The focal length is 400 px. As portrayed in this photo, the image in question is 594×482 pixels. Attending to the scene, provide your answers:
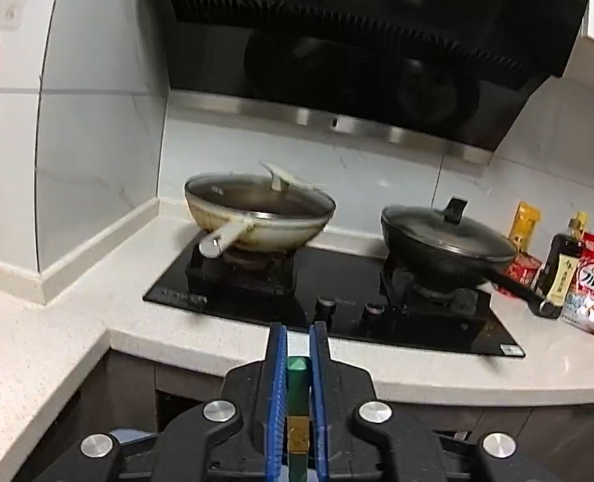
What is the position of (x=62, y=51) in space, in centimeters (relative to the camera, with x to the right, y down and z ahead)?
(-37.4, -30.0, 50.7)

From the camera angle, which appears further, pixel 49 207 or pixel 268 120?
pixel 268 120

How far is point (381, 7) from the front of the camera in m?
0.646

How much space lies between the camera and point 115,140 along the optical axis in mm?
785

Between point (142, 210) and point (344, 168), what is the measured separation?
55.9 cm

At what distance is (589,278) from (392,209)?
23.01 inches

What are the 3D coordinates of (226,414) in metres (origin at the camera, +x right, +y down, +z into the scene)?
(-0.014, 0.035, 0.074)

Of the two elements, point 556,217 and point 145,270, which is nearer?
point 145,270

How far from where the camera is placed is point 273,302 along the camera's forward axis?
0.770m

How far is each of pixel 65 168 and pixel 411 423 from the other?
0.713 metres

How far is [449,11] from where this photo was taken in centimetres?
62.7

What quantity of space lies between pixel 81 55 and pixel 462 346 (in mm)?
881

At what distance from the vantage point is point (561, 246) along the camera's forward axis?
84.4cm

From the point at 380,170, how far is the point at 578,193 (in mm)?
694

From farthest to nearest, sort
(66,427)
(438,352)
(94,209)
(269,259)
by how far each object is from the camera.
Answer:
(269,259) > (94,209) > (438,352) > (66,427)

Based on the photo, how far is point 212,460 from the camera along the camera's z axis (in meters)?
0.065

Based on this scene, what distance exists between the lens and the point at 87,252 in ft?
2.386

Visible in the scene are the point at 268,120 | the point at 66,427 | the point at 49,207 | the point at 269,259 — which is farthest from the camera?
the point at 268,120

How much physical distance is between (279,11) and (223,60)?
0.205 m

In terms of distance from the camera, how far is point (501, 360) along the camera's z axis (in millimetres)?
689

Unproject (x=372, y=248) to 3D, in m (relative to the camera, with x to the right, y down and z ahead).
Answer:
(0.212, 0.020, 1.117)

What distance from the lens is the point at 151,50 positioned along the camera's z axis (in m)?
0.838

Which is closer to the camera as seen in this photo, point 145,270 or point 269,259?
point 145,270
